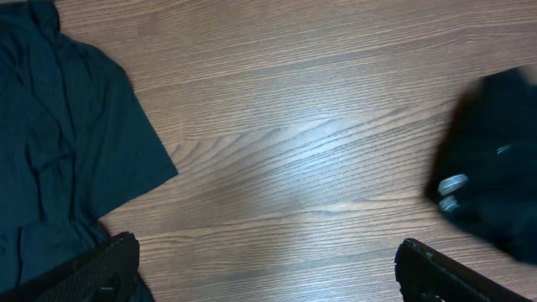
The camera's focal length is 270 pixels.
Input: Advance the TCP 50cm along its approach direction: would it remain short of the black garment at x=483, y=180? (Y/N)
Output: N
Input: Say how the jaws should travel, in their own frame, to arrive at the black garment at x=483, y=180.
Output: right by 26.0cm, down by 10.4cm and forward by 20.8cm
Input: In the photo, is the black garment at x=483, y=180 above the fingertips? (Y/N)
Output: Y
